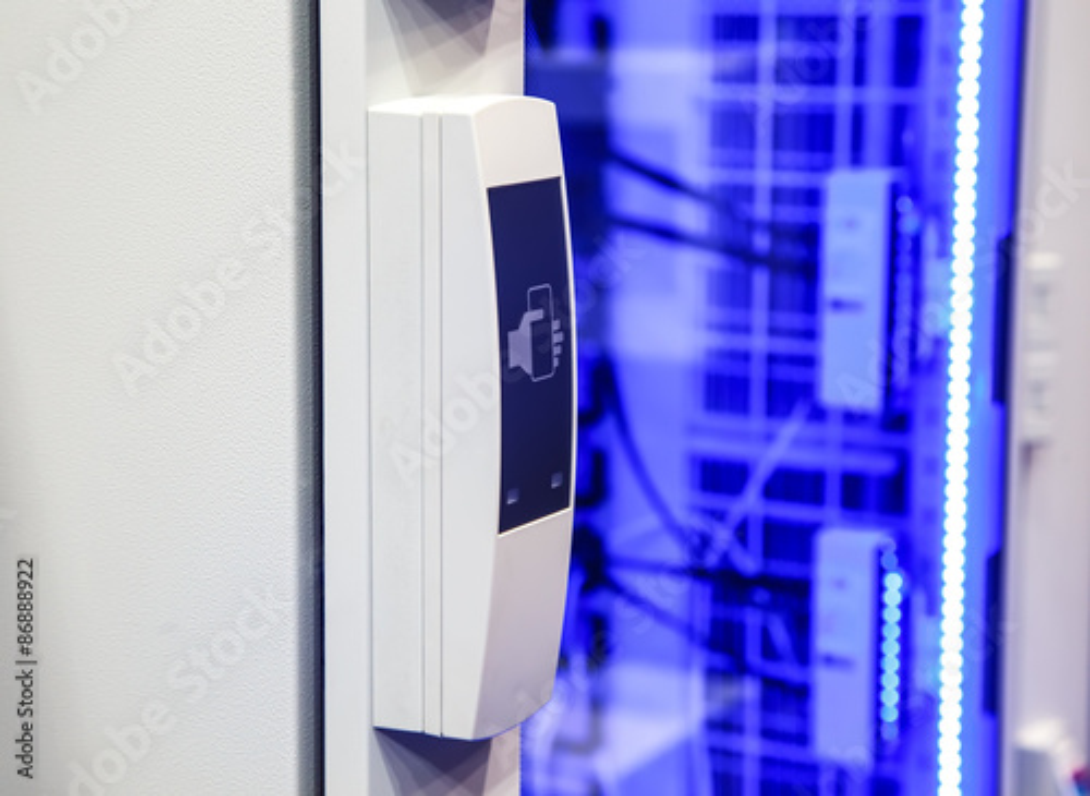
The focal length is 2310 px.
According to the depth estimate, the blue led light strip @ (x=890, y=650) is 1024 mm from the camera.
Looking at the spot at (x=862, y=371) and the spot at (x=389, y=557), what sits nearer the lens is the spot at (x=389, y=557).
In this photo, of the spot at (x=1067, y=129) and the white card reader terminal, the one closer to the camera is the white card reader terminal.
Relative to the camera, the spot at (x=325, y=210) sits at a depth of 531 mm.
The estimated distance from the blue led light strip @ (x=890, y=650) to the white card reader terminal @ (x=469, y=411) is 543 mm.
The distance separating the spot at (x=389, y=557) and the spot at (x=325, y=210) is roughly 81 mm.
